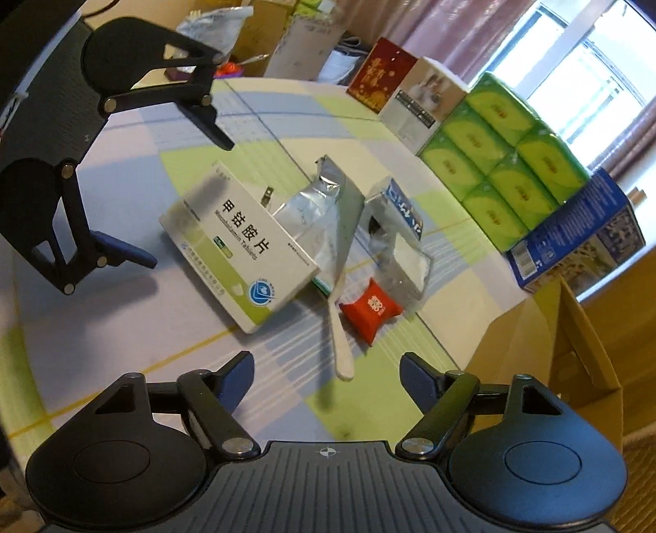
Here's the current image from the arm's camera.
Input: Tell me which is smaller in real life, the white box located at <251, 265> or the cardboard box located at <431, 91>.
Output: The white box
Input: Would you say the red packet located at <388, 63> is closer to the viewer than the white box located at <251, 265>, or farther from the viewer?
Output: Farther
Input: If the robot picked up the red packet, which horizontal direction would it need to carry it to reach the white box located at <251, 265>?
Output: Left
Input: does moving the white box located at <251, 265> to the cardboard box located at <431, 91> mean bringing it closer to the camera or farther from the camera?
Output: Farther
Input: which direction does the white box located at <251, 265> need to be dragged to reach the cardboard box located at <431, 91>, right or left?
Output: Right
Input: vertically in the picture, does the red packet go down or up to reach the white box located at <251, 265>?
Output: Down
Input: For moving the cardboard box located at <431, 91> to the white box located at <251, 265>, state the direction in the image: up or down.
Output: Down
